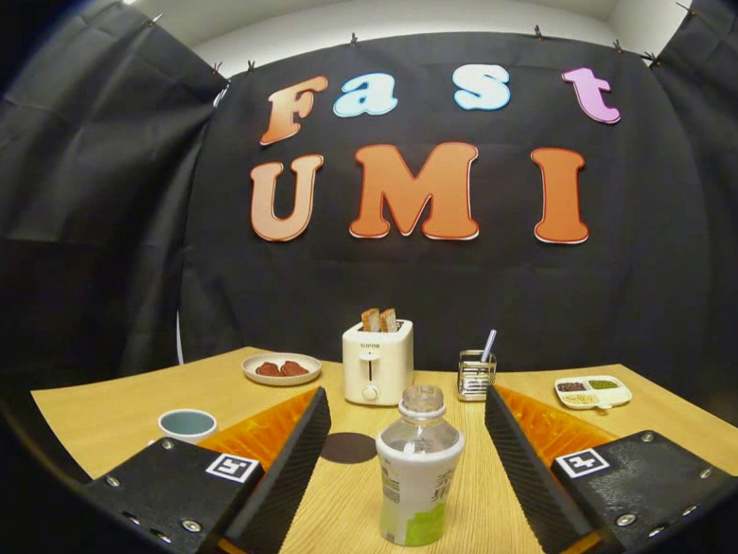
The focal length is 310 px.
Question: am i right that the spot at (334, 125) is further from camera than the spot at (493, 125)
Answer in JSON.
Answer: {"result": true}

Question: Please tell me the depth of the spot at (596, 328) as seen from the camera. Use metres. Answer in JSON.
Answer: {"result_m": 0.61}

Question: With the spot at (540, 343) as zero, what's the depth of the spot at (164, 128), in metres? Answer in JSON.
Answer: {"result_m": 0.24}

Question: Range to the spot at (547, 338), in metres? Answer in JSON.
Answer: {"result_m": 0.65}

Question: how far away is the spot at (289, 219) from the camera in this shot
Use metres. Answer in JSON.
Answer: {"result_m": 0.88}

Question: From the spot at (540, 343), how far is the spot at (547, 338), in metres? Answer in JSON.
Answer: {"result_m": 0.02}

